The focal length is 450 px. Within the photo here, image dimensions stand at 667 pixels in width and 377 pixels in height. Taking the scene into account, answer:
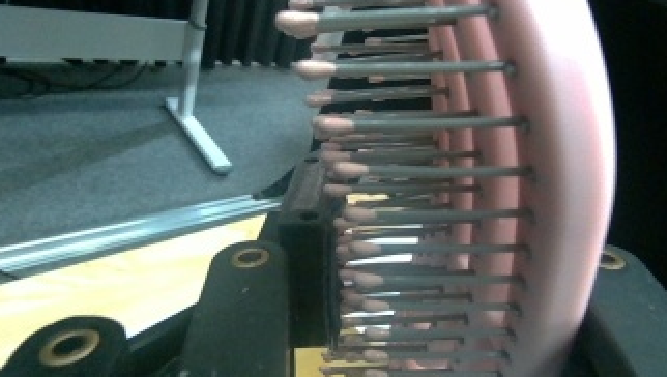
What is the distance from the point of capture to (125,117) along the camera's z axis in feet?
5.601

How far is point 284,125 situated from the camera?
6.590 ft

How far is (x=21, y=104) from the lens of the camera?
1.591 m

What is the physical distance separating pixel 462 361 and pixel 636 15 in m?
1.134

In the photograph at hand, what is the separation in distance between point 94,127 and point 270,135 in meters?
0.642

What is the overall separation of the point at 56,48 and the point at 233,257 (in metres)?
1.654

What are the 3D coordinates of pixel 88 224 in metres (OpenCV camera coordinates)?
(-0.664, 0.098, 1.260)

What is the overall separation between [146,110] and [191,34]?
1.272 feet

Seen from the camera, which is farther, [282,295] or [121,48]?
[121,48]

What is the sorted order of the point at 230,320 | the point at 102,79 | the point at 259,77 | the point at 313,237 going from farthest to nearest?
the point at 259,77
the point at 102,79
the point at 313,237
the point at 230,320

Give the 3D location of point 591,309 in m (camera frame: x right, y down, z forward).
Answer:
(0.037, 0.017, 0.063)

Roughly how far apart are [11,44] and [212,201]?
0.736 metres

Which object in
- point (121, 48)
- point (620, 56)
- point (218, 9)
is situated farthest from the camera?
point (218, 9)

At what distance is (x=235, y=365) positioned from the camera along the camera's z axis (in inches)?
2.12

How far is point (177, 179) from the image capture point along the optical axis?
1.509 m

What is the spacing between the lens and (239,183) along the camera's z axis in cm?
159.1

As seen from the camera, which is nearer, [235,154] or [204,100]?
[235,154]

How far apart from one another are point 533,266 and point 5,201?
4.882 ft

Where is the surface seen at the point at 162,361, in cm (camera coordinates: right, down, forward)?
(-2.5, 2.5, 6.7)

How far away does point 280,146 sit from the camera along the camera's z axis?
1852mm

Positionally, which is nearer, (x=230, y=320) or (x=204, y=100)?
(x=230, y=320)

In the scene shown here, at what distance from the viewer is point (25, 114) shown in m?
1.559

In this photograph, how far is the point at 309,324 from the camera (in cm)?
8.6
